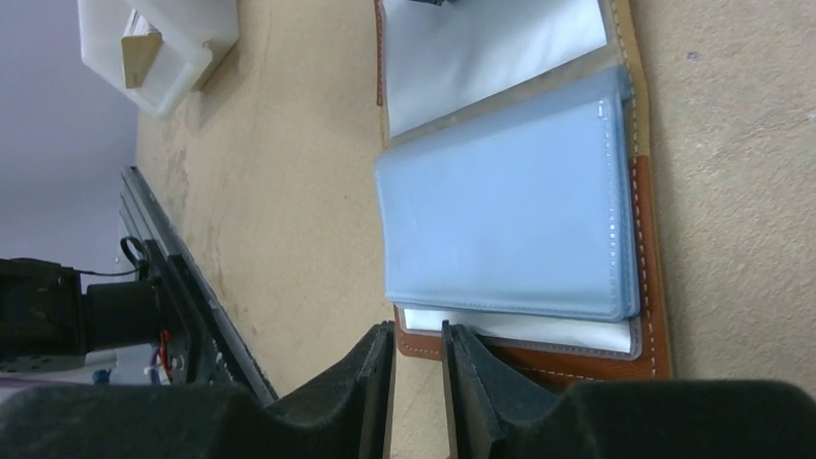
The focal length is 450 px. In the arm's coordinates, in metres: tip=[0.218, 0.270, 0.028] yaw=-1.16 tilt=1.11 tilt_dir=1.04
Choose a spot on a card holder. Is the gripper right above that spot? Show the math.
Card holder: pixel (558, 363)
Spot straight below the gripper: (436, 311)
Error right in the picture ≈ 0.044 m
Error up in the picture ≈ -0.009 m
Picture right, in the arm's axes = (cos(yaw), sin(yaw)) = (cos(-1.16), sin(-1.16)) = (0.399, -0.917)
Picture up, in the arm's axes = (-sin(yaw), cos(yaw)) = (0.917, 0.399)
Move = error right * picture right + error up * picture up = 0.044 * (0.399, -0.917) + (-0.009) * (0.917, 0.399) = (0.009, -0.044) m
Target = tip + move = (0.218, 0.270) + (0.009, -0.044) = (0.227, 0.226) m
Distance to move = sqrt(0.009^2 + (-0.044)^2) = 0.045 m
Lined up (within 0.02 m)? 0.045 >= 0.02, so no
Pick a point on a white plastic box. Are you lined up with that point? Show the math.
White plastic box: pixel (187, 6)
Spot straight below the gripper: (436, 311)
Error right in the picture ≈ -0.203 m
Error up in the picture ≈ 0.171 m
Picture right, in the arm's axes = (cos(yaw), sin(yaw)) = (cos(-1.16), sin(-1.16)) = (0.399, -0.917)
Picture up, in the arm's axes = (-sin(yaw), cos(yaw)) = (0.917, 0.399)
Move = error right * picture right + error up * picture up = -0.203 * (0.399, -0.917) + 0.171 * (0.917, 0.399) = (0.076, 0.254) m
Target = tip + move = (0.218, 0.270) + (0.076, 0.254) = (0.294, 0.524) m
Distance to move = sqrt(0.076^2 + 0.254^2) = 0.265 m
Lined up (within 0.02 m)? 0.265 >= 0.02, so no
